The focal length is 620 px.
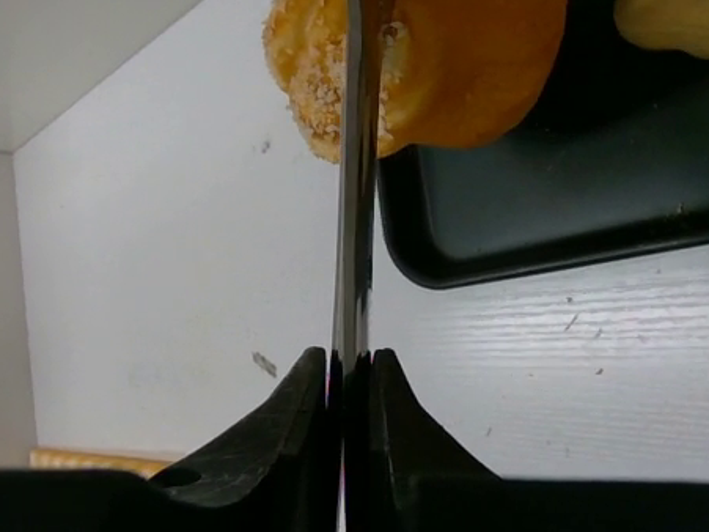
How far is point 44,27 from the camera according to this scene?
542 mm

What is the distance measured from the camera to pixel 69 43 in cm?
57.8

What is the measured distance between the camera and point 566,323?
0.999 feet

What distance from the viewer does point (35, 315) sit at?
0.837 metres

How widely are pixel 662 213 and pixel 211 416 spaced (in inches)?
15.95

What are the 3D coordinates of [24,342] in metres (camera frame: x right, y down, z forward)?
(-0.458, 0.106, 0.864)

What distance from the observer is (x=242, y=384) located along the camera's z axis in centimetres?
50.3

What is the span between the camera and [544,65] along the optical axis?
240mm

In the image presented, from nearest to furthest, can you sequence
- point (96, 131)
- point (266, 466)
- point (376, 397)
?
point (266, 466)
point (376, 397)
point (96, 131)

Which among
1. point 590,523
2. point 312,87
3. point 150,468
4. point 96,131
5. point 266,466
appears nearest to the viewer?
point 590,523

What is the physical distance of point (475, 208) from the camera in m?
0.341

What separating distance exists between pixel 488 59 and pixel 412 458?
178 mm

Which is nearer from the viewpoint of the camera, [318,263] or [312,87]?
[312,87]

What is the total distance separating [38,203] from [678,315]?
2.596 feet

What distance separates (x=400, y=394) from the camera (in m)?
0.111

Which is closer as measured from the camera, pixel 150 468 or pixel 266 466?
pixel 266 466

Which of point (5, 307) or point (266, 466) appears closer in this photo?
point (266, 466)

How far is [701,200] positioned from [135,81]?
0.535 meters

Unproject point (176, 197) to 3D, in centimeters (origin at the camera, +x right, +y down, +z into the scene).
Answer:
(-16.1, -6.2, 56.8)

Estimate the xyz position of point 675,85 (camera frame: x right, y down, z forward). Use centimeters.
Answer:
(14.1, -7.9, 26.6)

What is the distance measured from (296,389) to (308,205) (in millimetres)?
335

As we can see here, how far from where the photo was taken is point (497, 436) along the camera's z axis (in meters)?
0.334

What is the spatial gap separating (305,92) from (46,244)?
0.668 metres
